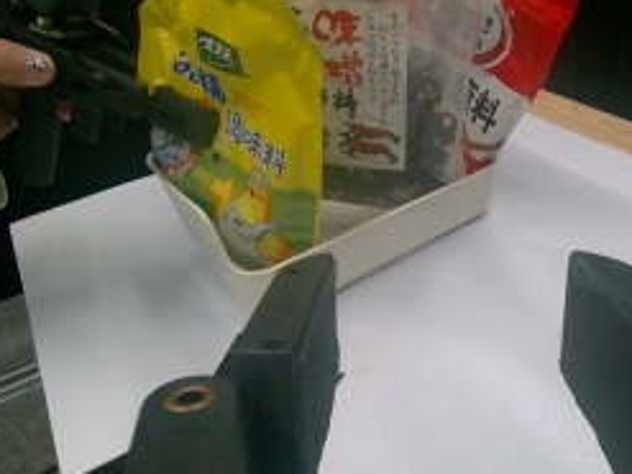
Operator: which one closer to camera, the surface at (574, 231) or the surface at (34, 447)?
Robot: surface at (574, 231)
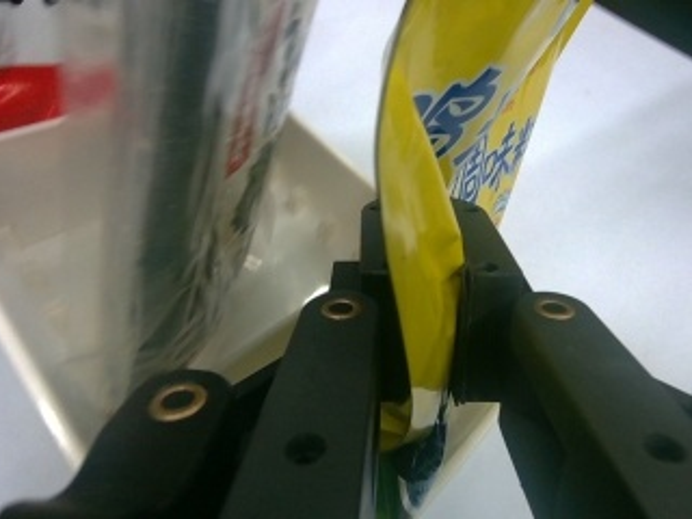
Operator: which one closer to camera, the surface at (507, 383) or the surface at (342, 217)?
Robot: surface at (507, 383)
